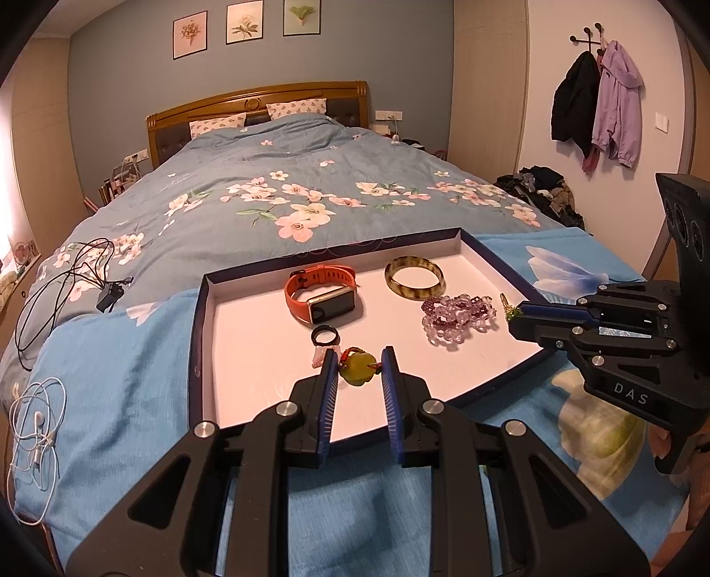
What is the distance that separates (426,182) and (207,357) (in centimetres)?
86.7

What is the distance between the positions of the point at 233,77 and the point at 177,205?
164.7cm

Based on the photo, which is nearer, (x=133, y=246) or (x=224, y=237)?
(x=224, y=237)

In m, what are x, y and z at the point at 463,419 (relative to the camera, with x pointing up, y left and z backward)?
(-0.040, -0.032, -0.071)

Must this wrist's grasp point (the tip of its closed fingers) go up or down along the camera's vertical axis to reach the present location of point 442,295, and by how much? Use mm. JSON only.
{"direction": "up", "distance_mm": 26}

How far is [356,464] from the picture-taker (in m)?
0.141

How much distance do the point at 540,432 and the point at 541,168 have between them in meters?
1.777

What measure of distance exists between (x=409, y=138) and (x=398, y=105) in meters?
0.339

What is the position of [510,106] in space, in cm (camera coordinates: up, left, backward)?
(132.5, -112.2, -145.4)

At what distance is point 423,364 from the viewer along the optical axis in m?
0.200

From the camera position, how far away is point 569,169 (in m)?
1.204

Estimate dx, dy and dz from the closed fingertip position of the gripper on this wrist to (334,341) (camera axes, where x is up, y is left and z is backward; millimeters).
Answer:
(-10, 19, -84)

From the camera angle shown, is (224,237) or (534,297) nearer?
(534,297)

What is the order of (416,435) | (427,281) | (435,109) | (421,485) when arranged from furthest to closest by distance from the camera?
(435,109)
(427,281)
(421,485)
(416,435)

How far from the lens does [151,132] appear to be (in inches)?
55.94

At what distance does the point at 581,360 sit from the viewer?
0.099 metres

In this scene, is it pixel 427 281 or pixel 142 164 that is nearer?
pixel 427 281

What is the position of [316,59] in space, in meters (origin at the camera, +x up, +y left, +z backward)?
(1.762, 0.324, -1.565)

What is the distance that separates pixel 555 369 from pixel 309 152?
133.3 centimetres

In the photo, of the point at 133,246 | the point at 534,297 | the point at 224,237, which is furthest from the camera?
the point at 133,246

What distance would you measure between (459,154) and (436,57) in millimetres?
987

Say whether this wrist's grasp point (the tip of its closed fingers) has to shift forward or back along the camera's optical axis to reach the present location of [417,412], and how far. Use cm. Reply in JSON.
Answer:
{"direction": "back", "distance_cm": 5.1}

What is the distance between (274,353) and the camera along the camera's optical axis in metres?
0.207

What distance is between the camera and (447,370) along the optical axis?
0.641 ft

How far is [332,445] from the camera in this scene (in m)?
0.125

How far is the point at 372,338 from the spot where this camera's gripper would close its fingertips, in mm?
92

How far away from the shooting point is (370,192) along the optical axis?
784 mm
